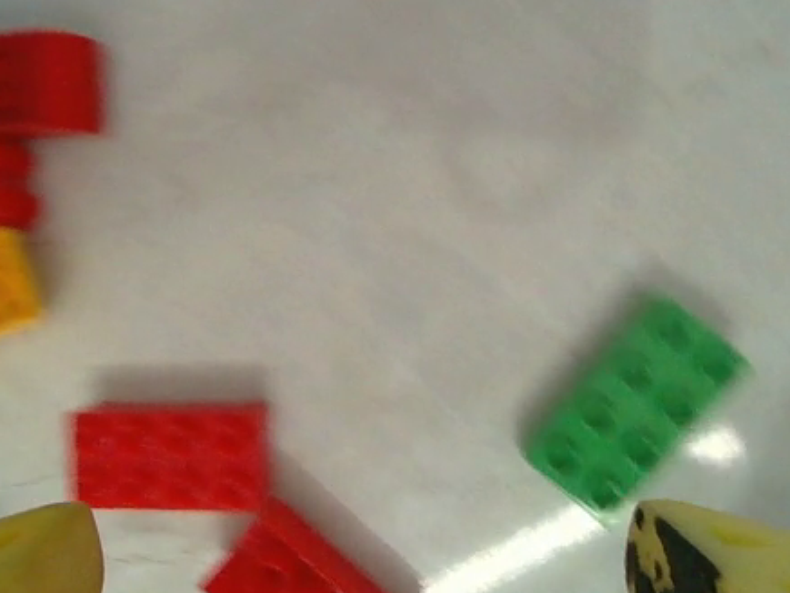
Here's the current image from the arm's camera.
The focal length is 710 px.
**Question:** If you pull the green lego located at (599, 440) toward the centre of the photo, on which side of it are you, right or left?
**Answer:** Left

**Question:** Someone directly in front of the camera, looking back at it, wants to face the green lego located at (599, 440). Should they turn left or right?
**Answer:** Left

